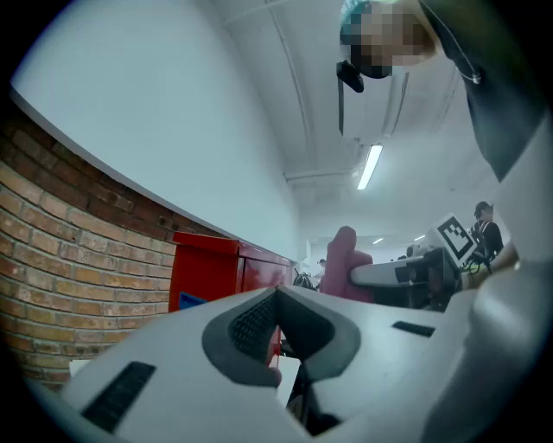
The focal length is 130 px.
Of pixel (x=206, y=211) and pixel (x=185, y=187), the more remote from the camera is pixel (x=206, y=211).
Going straight from pixel (x=237, y=215) to pixel (x=206, y=211) covers twenty-seven centimetres.
The estimated depth of pixel (x=306, y=124) from the camera is one hundred fifty-four centimetres.
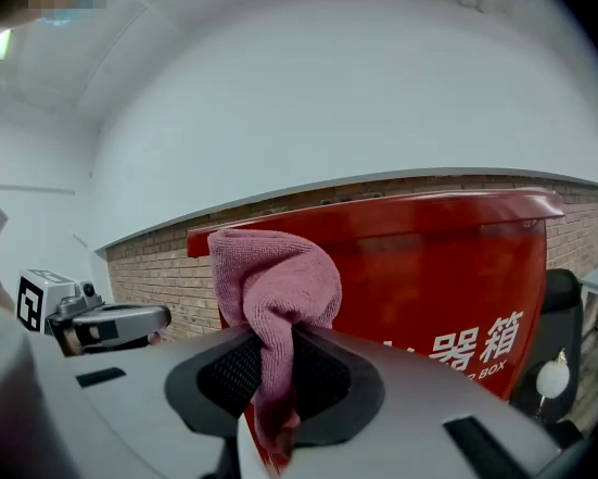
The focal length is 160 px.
Of pixel (x=355, y=179) and pixel (x=162, y=183), the more remote from the camera is pixel (x=162, y=183).
Going straight from pixel (x=162, y=183) to pixel (x=355, y=179) covers eighty-eight centimetres.
The estimated depth of pixel (x=196, y=276) from the camera is seventy-seven centimetres.
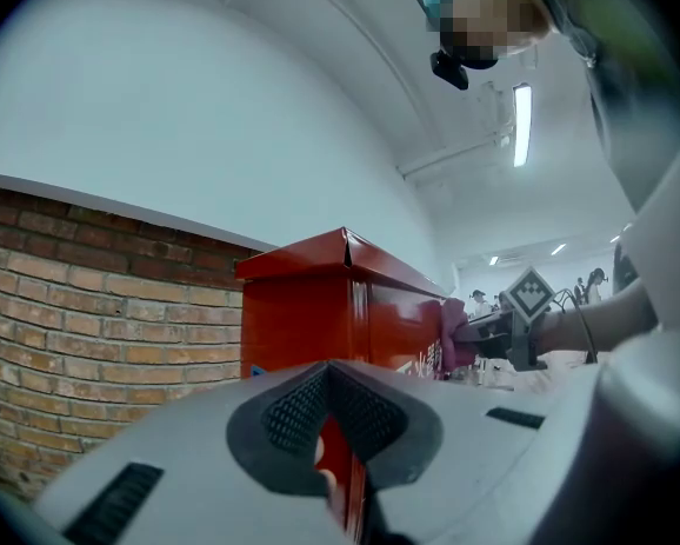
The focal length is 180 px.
Of pixel (x=472, y=279) and pixel (x=210, y=372), the more remote from the camera is pixel (x=472, y=279).
Going straight from pixel (x=472, y=279) to pixel (x=193, y=386) covers four hundred seventy-six centimetres.
The estimated depth of pixel (x=334, y=107) from the camera is ninety-seven centimetres.
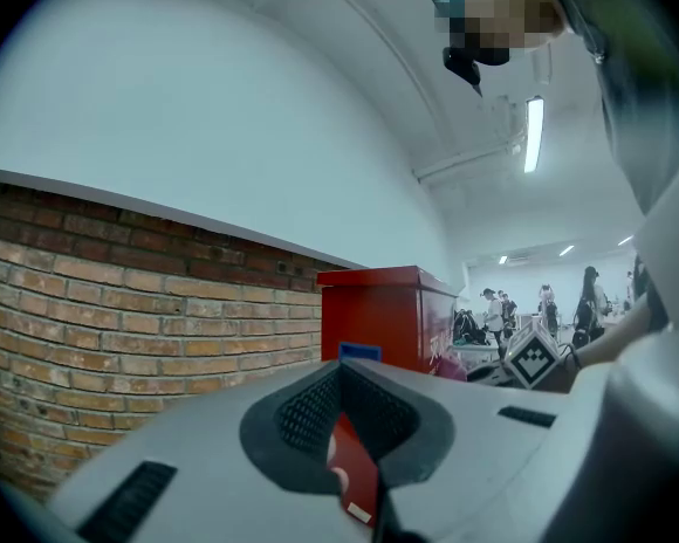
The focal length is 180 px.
Of pixel (x=256, y=308) and pixel (x=374, y=403), the more remote from the camera is pixel (x=256, y=308).
Going straight from pixel (x=453, y=196) to pixel (x=424, y=119) covers one hundred fifty-three centimetres.
The estimated depth of pixel (x=453, y=196) from the camera is two hundred fifty-one centimetres.
